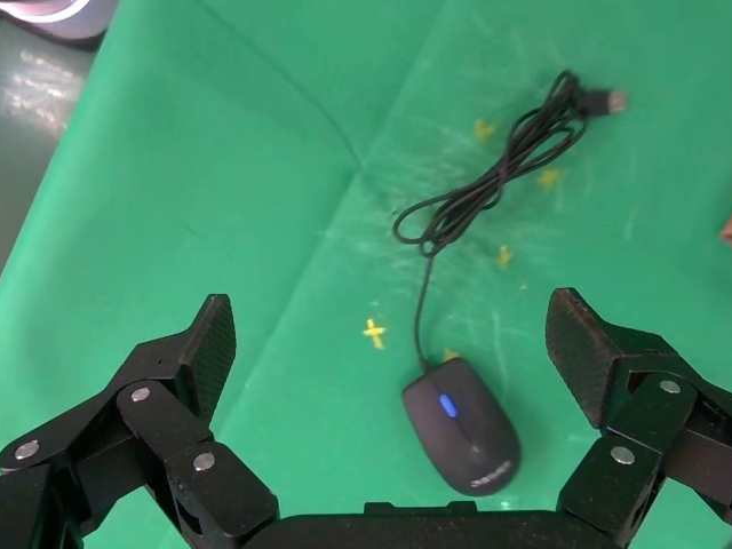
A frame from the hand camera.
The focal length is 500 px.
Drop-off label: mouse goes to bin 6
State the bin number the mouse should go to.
Bin 6
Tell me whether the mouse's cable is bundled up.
Yes, most of the cable is gathered into a bundle.
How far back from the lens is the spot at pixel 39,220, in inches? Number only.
11.0
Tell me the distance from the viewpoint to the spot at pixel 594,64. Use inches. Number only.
12.2
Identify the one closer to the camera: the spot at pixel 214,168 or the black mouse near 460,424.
spot at pixel 214,168
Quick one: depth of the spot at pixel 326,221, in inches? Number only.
12.0
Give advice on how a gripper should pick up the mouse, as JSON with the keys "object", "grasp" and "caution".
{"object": "mouse", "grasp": "close the jaws gently on the two long sides of the body", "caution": "avoid pressing the buttons or snagging the cable"}
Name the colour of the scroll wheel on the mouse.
Blue
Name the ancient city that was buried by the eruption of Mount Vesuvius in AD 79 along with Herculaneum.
Pompeii
